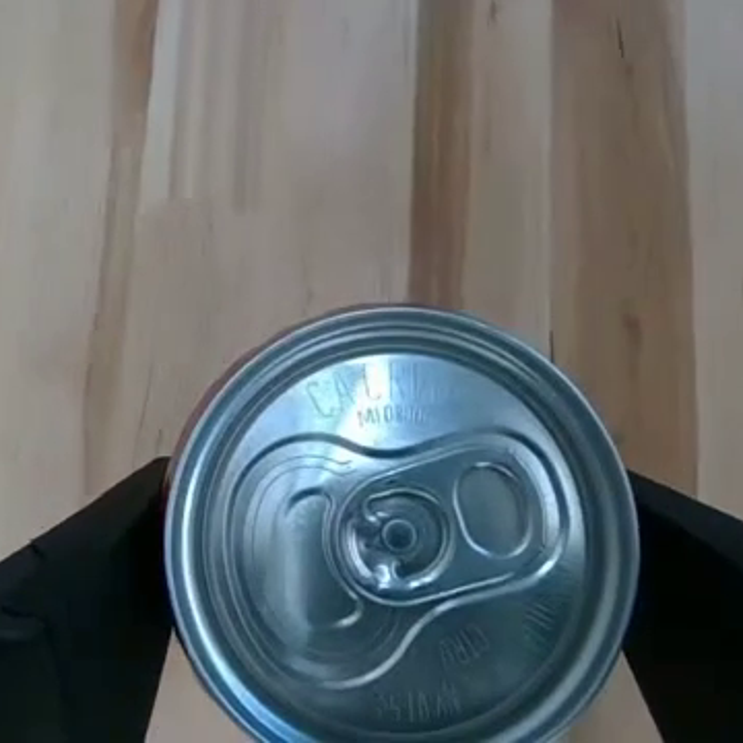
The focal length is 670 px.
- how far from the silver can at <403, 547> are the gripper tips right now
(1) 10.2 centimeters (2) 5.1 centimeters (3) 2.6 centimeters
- (3)
